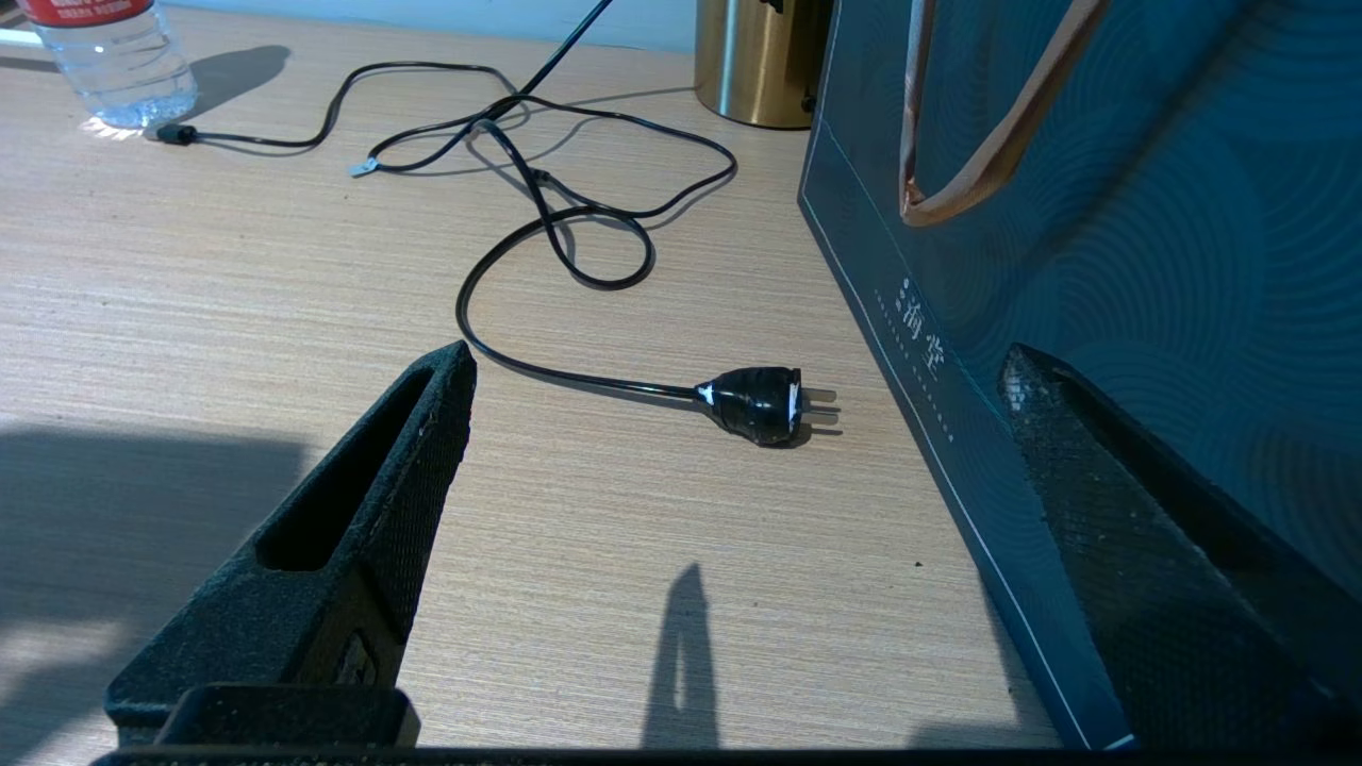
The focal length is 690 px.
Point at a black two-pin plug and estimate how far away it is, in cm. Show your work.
Location: (753, 400)
Endpoints: (702, 406), (809, 406)
Span in the image = 809 − 702 = 107 px
True span ≈ 4.5 cm
Depth = focal length × true span / span in the image = 690 × 4.5 / 107 = 29.0 cm
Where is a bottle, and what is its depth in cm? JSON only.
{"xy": [111, 44], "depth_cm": 41.1}
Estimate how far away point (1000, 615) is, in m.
0.249
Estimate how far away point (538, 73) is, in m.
0.516
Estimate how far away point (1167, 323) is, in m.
0.168
